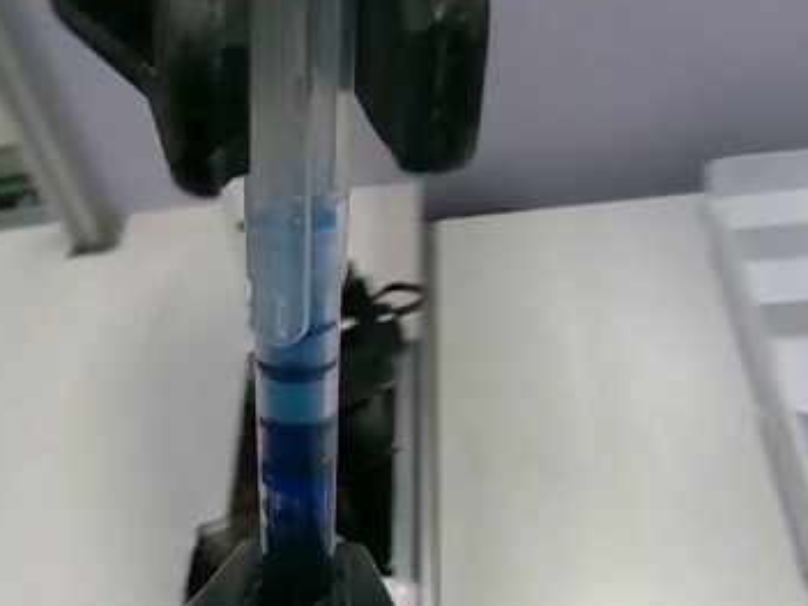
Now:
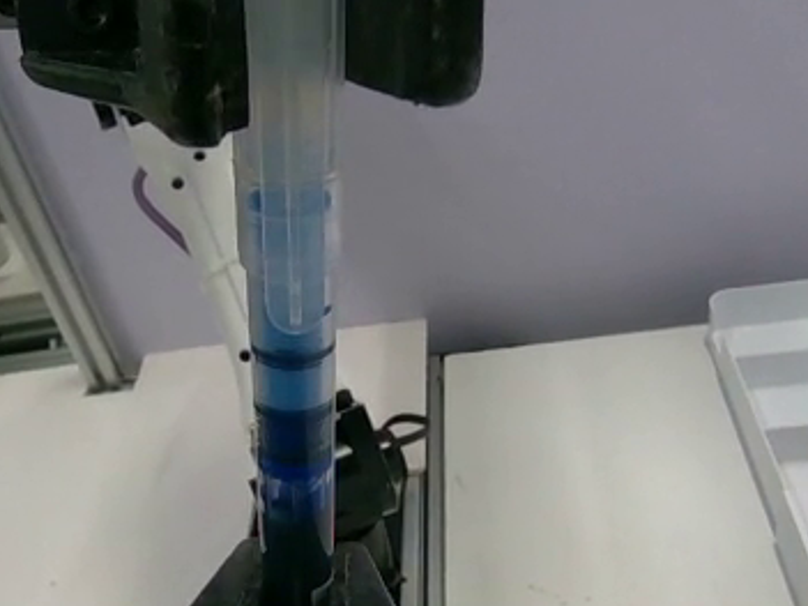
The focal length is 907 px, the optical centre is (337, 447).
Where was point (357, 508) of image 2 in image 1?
[354, 383]
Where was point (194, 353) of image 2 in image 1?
[183, 213]
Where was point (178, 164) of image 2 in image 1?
hidden
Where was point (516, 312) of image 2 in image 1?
[511, 176]
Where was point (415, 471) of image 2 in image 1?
[410, 340]
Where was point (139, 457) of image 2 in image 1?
[127, 322]
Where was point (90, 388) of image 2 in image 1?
[74, 249]
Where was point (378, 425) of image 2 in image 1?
[374, 293]
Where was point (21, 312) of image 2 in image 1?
out of view
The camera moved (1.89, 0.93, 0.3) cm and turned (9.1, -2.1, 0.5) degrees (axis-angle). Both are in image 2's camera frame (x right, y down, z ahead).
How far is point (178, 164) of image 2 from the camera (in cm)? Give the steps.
In image 1: hidden, so can't triangulate
Estimated depth ≈ 48.2 cm
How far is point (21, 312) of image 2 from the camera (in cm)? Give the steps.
In image 1: out of view, so can't triangulate
Estimated depth ≈ 100.0 cm
